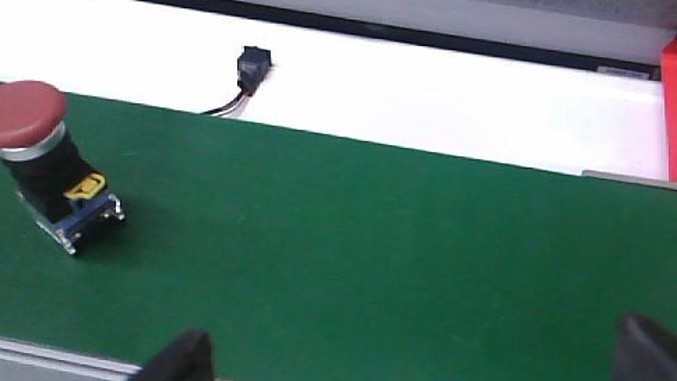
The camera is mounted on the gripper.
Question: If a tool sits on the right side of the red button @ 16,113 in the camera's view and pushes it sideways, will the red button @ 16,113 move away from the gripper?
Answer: Yes.

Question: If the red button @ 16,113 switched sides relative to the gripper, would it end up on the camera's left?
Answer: No.

